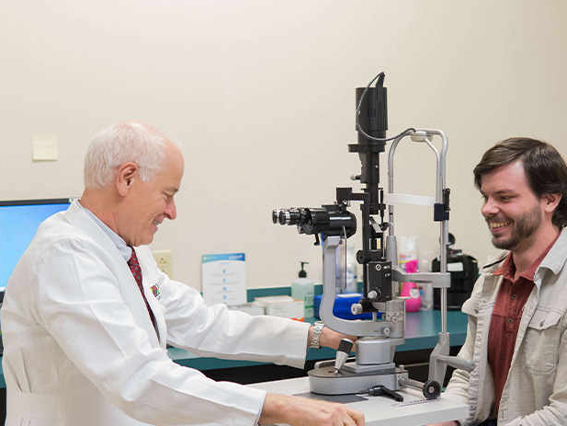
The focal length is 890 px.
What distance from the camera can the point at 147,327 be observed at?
2052 millimetres

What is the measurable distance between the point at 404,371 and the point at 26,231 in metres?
1.63

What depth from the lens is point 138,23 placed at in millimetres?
3410

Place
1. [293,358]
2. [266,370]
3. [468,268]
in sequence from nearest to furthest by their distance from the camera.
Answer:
[293,358] → [266,370] → [468,268]

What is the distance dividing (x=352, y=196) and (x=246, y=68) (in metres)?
1.60

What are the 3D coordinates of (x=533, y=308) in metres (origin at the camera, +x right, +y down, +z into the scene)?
(0.64, 0.24, 2.25)

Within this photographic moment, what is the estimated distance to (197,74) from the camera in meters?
3.48

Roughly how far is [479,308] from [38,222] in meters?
1.58

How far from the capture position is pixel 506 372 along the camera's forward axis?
2.35 metres

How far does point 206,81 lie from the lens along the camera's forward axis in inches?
138

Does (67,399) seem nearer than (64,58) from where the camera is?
Yes

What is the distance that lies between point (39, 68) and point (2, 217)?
1.85 ft

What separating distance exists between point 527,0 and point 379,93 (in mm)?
2150

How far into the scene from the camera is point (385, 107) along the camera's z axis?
211cm

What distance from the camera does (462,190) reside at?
12.7 ft

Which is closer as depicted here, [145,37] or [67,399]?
[67,399]

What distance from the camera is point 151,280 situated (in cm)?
226

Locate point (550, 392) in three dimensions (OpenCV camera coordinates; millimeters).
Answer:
(677, 454, 2211)

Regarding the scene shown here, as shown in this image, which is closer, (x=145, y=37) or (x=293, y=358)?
(x=293, y=358)

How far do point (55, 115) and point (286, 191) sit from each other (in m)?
0.92

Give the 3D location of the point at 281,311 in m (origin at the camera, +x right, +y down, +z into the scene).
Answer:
(-0.01, 0.37, 3.38)

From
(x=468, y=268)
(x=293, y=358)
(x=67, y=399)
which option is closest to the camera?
(x=67, y=399)

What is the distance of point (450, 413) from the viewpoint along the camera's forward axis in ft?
6.31
